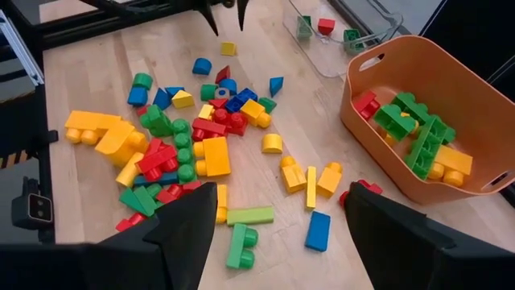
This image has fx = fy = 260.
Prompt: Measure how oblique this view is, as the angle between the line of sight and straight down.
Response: About 28 deg.

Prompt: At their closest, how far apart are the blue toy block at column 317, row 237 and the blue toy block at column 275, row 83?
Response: About 9.6 inches.

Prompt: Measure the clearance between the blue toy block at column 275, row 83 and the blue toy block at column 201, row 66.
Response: About 5.4 inches.

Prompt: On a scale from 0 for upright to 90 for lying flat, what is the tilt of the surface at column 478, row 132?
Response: About 7 deg.

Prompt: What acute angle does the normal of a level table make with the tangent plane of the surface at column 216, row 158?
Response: About 82 deg.

